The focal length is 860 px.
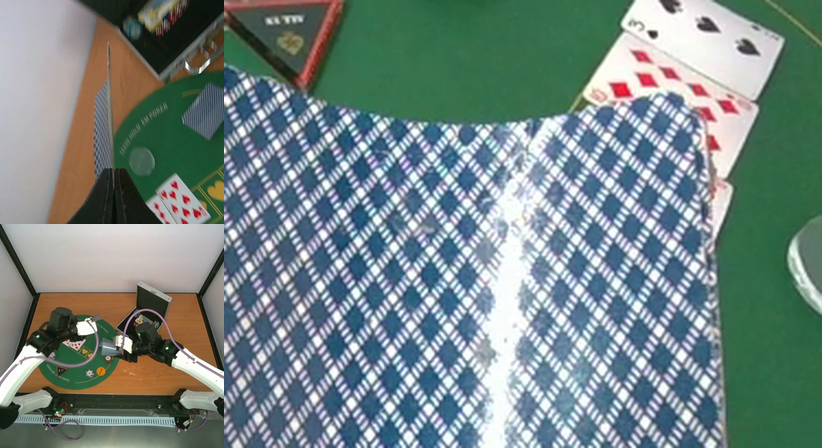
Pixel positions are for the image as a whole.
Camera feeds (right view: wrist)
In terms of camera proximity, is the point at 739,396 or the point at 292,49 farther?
the point at 292,49

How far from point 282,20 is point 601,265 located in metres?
0.37

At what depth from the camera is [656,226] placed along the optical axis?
89 millimetres

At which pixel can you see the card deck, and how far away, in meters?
(437, 425), 0.079 meters

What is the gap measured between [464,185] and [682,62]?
41.3cm

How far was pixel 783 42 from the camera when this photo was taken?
1.704 feet

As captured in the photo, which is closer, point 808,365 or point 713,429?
point 713,429

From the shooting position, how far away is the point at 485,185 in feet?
0.30

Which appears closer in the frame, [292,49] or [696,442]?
[696,442]

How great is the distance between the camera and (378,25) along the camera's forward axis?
17.26 inches

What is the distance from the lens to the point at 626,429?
3.15 inches

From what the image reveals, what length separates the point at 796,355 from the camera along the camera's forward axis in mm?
403

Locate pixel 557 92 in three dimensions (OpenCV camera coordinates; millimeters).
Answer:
(17, -66, 449)

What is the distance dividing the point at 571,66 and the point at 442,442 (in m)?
0.40

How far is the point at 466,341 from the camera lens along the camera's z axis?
0.08 meters

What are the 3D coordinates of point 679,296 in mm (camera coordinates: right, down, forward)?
(15, 7, 85)

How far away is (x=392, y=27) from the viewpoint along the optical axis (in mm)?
440
